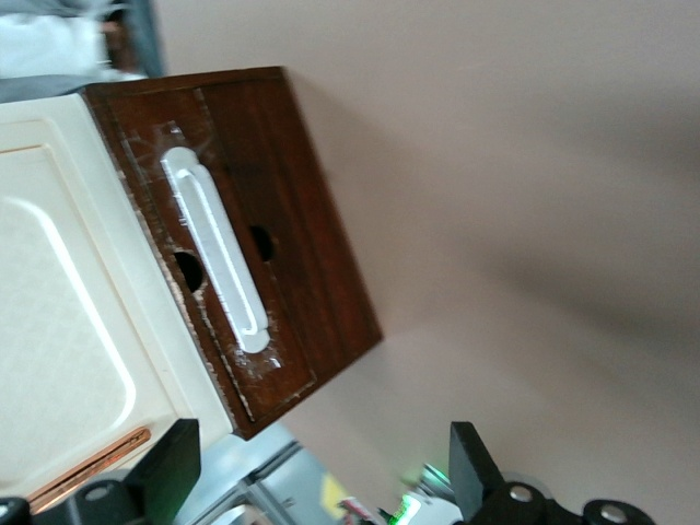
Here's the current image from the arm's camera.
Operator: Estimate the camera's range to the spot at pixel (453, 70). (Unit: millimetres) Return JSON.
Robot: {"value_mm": 345}
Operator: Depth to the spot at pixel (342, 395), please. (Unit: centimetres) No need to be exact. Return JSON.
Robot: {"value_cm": 71}
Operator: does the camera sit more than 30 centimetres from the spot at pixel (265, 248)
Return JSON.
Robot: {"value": true}
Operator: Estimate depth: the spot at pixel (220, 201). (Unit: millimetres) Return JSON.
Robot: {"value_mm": 405}
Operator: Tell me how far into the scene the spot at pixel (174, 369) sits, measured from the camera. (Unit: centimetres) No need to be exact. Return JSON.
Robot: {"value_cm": 39}
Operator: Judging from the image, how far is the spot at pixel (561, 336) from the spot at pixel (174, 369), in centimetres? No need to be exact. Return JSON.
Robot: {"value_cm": 36}
